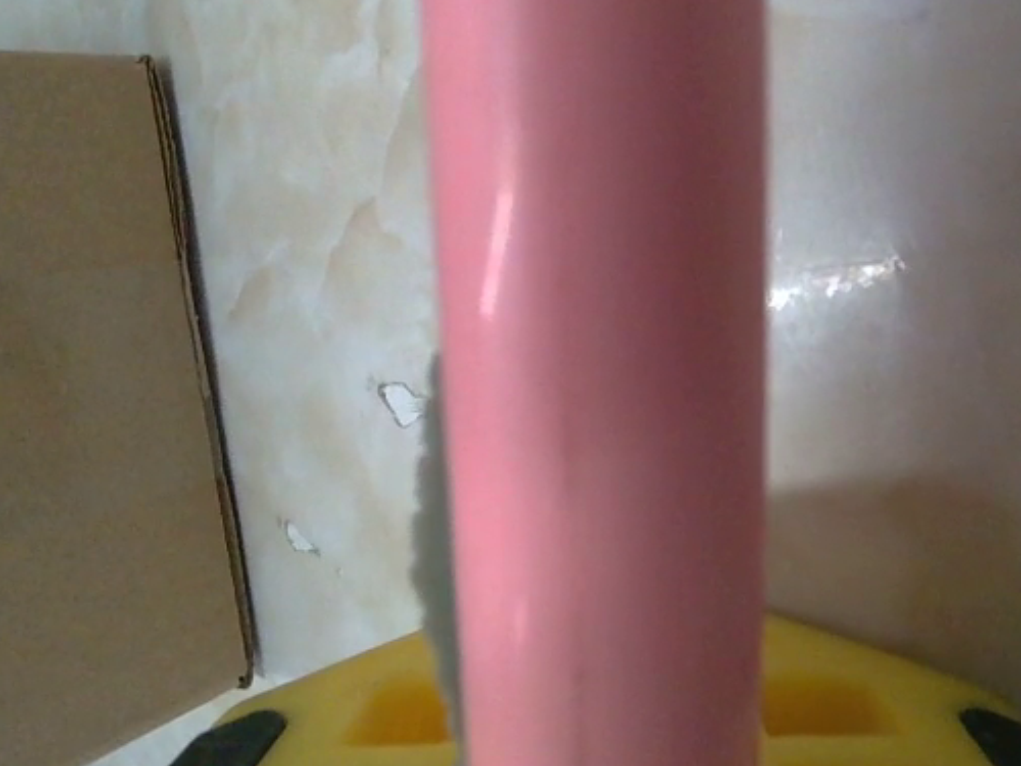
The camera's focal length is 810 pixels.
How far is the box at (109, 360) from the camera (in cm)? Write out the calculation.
Actual size ≈ 12.9 cm
Endpoints: (109, 58), (109, 748)
Apparent size = 748 - 58 = 690 px
Depth = focal length * actual size / apparent size = 810 * 12.9 / 690 = 15.1 cm
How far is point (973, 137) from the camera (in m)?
0.063
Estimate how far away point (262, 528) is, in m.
0.162
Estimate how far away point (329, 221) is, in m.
0.125
